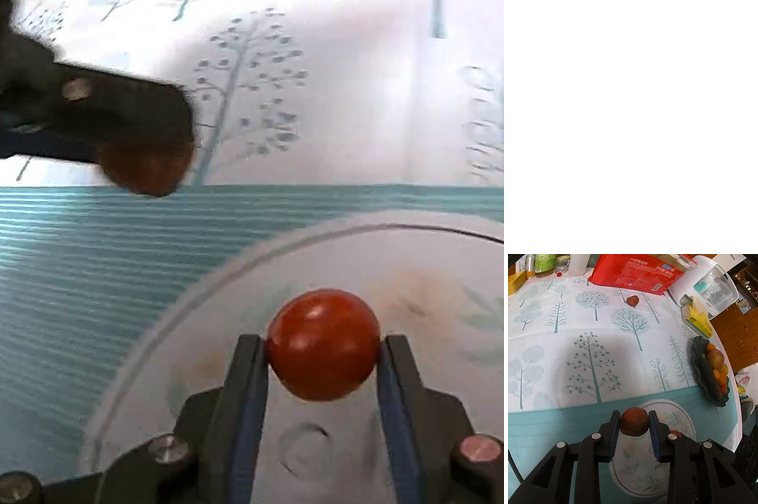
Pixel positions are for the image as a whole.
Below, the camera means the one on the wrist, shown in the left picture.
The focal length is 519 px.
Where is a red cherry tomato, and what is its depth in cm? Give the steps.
Position in the image: (325, 344)
Edge pixels: (276, 374), (374, 314)
Span in pixels = √((374 - 276)² + (374 - 314)²) = 115 px
Actual span ≈ 2.6 cm
Depth = focal length · actual span / span in pixels = 519 · 2.6 / 115 = 11.7 cm
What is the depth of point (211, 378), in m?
0.166
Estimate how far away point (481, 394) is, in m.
0.141
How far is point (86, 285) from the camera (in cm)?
20.3
